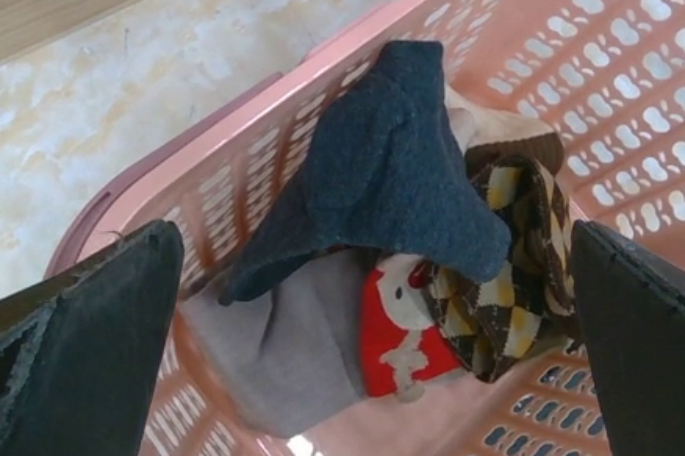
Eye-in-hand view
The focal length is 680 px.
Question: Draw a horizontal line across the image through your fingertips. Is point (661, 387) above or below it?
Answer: below

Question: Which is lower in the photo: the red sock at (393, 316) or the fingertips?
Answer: the red sock at (393, 316)

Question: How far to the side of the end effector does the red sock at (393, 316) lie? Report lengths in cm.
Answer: 0.9 cm to the right

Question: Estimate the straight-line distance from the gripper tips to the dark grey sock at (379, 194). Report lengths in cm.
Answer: 7.3 cm

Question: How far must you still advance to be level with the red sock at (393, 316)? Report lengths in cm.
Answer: 6.9 cm

